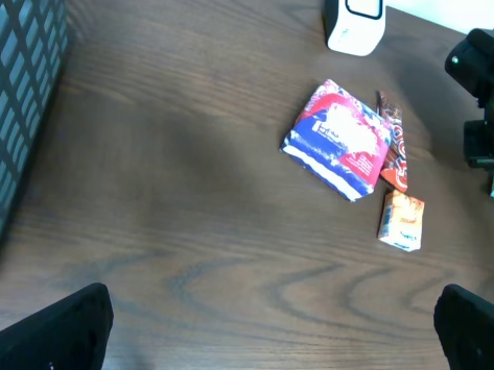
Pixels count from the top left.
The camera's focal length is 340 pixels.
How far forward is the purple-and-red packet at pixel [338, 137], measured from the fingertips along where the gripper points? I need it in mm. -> Roughly 374 millimeters
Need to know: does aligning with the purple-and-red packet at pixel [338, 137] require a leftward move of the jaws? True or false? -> False
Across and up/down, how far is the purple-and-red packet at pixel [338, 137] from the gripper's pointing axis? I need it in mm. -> 91 millimeters to the right, then 76 millimeters down
